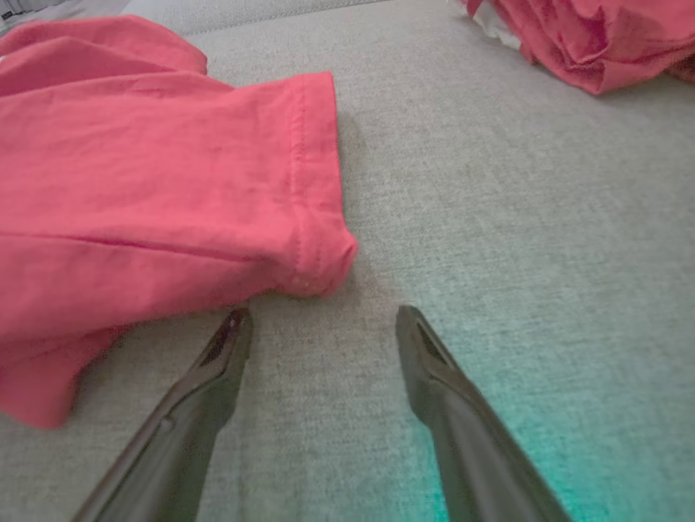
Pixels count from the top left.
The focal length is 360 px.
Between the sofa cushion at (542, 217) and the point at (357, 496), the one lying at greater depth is the sofa cushion at (542, 217).
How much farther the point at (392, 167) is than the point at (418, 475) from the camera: 62 millimetres.
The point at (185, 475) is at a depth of 60 millimetres.
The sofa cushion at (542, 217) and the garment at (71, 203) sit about 145 millimetres from each other.
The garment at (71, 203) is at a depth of 96 millimetres.
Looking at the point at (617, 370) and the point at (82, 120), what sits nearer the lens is the point at (617, 370).
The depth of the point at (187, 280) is 89 millimetres.
